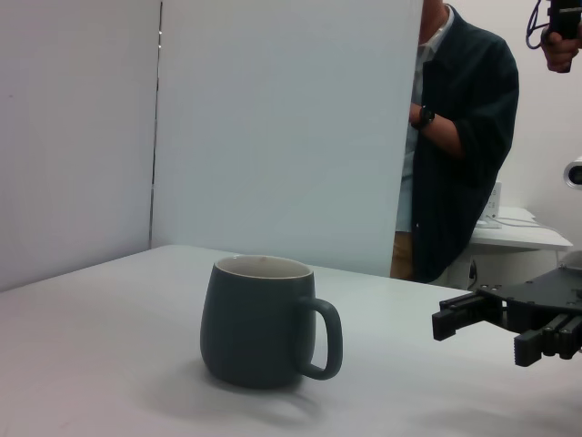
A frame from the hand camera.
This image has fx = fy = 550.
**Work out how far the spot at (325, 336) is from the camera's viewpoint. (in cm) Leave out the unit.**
54.6

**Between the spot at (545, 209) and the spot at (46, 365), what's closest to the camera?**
spot at (46, 365)

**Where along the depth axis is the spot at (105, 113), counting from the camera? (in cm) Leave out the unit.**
76.3

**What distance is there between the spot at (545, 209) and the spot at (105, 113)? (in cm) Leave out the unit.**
190.8

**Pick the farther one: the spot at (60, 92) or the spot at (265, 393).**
spot at (60, 92)

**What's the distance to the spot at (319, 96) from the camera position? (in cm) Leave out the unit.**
84.9

